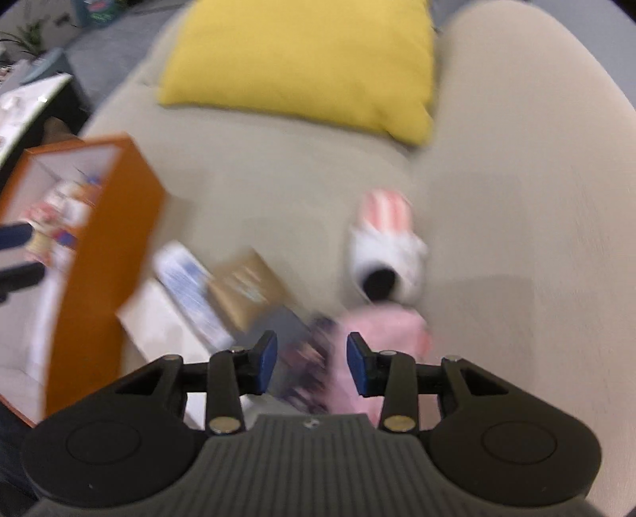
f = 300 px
- How much more distant than pixel (116,251) is pixel (374,84) in inches? Answer in a sentence.
- Depth difference is 2.5 inches.
- Would you say pixel (304,205) sits under 20 inches away from the camera? Yes or no?
- yes
- So how far away from us is pixel (210,194) in this picture in inches? Tell me briefly.
- Around 12.4 inches.
- Give me the depth of pixel (188,214). In inches, please. Tell me briefly.
- Approximately 12.1 inches.
- From where this photo was taken, how far away is pixel (180,210) in inches? Tell me briefly.
- Around 12.2 inches.
- Please determine how far apart pixel (188,214) and pixel (391,118) are. In inches, please. Tell me briefly.
- Close to 10.7 inches.
- Say the depth of pixel (391,118). In inches, please. Tell me briefly.
- Roughly 13.0 inches.
